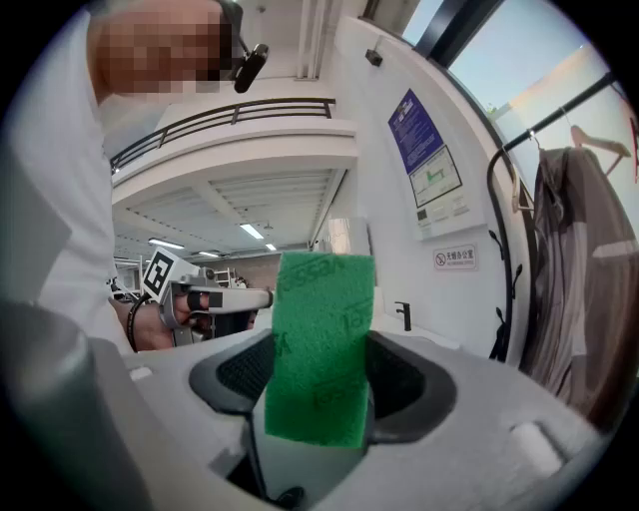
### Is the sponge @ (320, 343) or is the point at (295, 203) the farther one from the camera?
The point at (295, 203).

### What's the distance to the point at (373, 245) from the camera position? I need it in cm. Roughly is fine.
Approximately 141 cm.

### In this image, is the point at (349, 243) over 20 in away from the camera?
Yep.

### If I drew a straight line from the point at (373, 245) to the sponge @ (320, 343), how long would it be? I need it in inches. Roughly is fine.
Approximately 56 in.

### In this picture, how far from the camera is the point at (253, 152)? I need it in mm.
Approximately 1321 mm.

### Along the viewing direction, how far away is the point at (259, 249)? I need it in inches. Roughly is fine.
Approximately 236 in.

